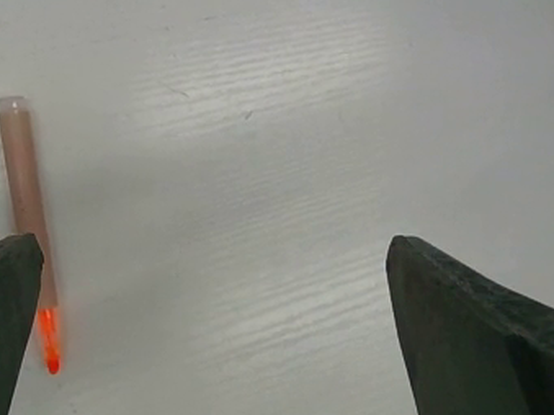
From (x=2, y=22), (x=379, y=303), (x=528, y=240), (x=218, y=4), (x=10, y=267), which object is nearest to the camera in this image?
(x=10, y=267)

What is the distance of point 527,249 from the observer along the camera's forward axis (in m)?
0.322

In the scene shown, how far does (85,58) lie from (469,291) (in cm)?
19.0

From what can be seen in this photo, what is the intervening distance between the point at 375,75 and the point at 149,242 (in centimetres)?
12.6

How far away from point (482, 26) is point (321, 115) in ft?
0.317

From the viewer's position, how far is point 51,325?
24.3 centimetres

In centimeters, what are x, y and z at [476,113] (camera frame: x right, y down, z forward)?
(9.5, -4.5, 31.0)

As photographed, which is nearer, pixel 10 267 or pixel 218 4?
pixel 10 267

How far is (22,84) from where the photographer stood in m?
0.238

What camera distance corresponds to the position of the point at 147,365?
0.259 m

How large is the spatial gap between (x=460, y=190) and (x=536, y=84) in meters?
0.069

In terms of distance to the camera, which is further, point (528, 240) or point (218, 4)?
point (528, 240)

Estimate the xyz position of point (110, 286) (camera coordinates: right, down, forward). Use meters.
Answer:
(-0.067, 0.031, 0.253)

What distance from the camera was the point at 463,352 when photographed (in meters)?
0.106

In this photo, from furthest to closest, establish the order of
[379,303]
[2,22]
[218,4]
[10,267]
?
[379,303] > [218,4] > [2,22] > [10,267]

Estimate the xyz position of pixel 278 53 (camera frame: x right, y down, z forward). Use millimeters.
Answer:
(0, -67, 274)

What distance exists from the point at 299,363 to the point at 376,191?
8.3 cm

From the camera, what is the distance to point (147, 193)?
0.257 metres

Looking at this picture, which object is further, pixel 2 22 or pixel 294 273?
pixel 294 273

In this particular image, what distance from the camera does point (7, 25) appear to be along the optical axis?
23.6 cm

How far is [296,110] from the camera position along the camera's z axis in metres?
0.278

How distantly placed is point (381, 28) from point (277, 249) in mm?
111

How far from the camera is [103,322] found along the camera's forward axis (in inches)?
9.94
